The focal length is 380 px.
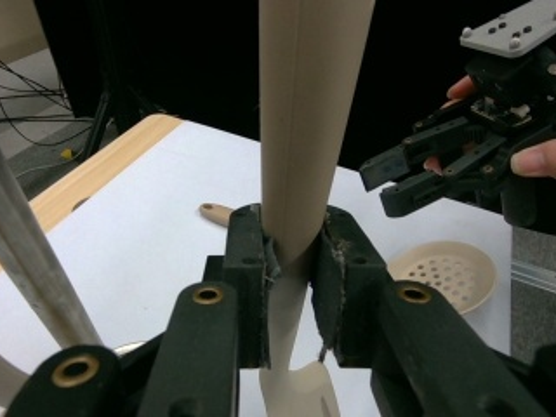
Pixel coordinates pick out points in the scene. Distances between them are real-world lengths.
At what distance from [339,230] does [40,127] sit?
209.0 centimetres

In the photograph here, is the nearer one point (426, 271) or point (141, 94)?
point (426, 271)

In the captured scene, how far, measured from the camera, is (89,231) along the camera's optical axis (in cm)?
46.0

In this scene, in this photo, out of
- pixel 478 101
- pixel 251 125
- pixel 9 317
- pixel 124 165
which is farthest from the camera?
pixel 251 125

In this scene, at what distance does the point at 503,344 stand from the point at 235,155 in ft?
1.349

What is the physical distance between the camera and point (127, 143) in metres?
0.625

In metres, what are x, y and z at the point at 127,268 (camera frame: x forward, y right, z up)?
(0.421, -0.172, -0.068)

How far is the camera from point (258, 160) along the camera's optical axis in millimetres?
574

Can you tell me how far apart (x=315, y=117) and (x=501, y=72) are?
245mm

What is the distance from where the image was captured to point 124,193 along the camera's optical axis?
514 mm

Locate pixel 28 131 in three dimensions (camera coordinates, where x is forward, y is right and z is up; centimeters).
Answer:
(175.5, -121.2, 37.6)

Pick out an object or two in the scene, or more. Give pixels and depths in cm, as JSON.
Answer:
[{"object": "spatula handle", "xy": [306, 129], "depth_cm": 6.8}]

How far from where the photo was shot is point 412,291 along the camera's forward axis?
0.073 meters

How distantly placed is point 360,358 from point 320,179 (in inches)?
1.55

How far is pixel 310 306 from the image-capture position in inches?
15.41

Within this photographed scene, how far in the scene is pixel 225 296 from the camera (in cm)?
7.0

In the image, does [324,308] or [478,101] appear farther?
[478,101]

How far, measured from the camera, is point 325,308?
0.088m
